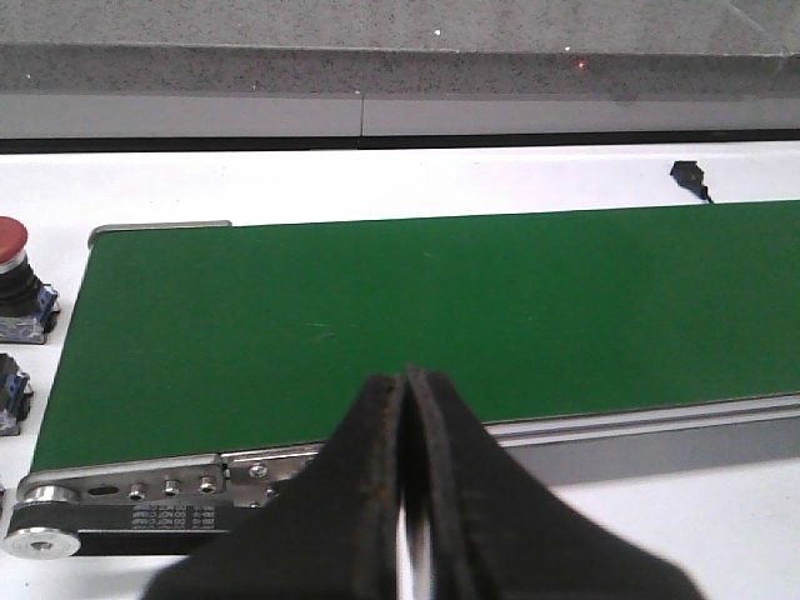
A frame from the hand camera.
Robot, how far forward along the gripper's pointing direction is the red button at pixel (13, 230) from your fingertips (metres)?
Something like 0.240 metres.

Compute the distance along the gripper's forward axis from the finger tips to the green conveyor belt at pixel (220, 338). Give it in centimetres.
18.7 centimetres or so.

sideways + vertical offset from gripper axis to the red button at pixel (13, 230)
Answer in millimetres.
In the end effector's frame, pointing the fingers straight at the red button at pixel (13, 230) calls for a shift of 213 millimetres to the left and 27 millimetres down.

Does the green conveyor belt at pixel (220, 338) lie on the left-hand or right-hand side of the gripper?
Pretty sure it's left.

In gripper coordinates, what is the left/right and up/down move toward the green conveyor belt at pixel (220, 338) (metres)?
Shift 0.089 metres to the left and 0.069 metres down.

